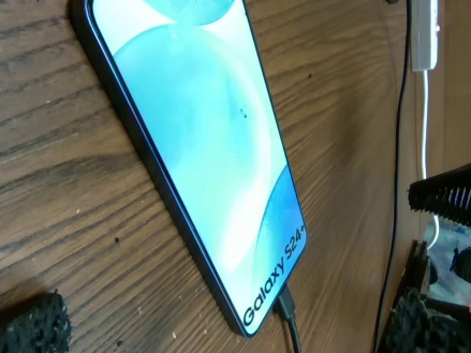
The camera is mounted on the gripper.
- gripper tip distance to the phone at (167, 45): 8 centimeters
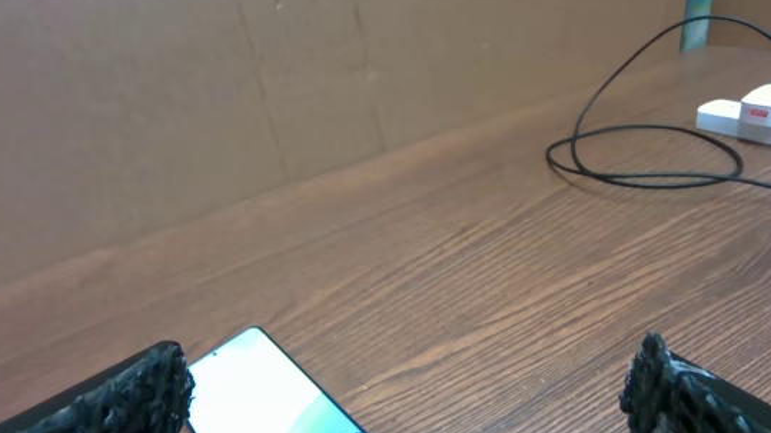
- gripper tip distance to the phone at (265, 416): 24 centimeters
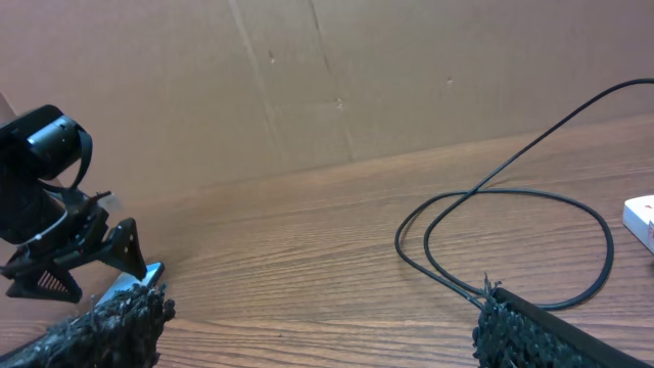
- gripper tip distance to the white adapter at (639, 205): 35 centimeters
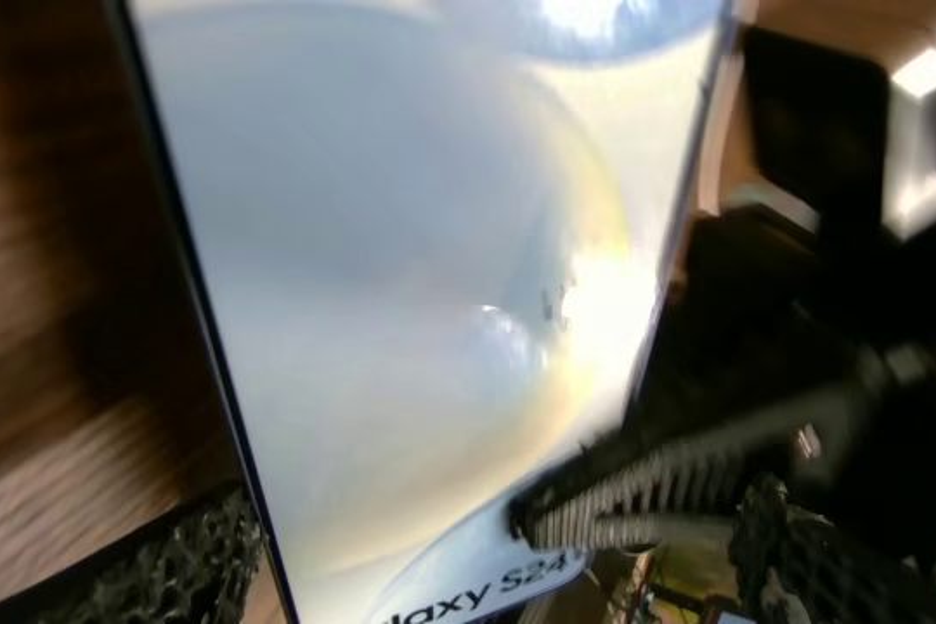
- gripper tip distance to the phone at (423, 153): 6 centimeters
